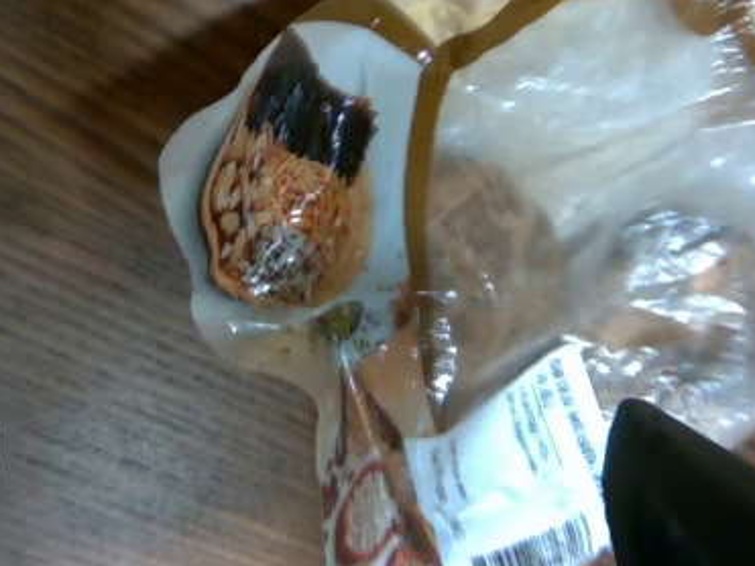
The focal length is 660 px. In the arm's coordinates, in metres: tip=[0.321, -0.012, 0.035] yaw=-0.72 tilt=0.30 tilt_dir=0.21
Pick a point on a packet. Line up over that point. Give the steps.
Packet: at (552, 188)
Going straight down, the gripper lands at: (247, 319)
Error right in the picture ≈ 0.059 m
Error up in the picture ≈ 0.029 m
Picture right, in the arm's axes = (cos(yaw), sin(yaw)) = (cos(-0.72), sin(-0.72)) = (0.752, -0.659)
Picture up, in the arm's axes = (-sin(yaw), cos(yaw)) = (0.659, 0.752)
Move = error right × picture right + error up × picture up = 0.059 × (0.752, -0.659) + 0.029 × (0.659, 0.752) = (0.063, -0.017) m
Goal = tip + move = (0.321, -0.012) + (0.063, -0.017) = (0.384, -0.029) m
Distance to move = √(0.063² + (-0.017)²) = 0.065 m
Lined up before moving (within 0.02 m)? 0.065 ≥ 0.02, so no
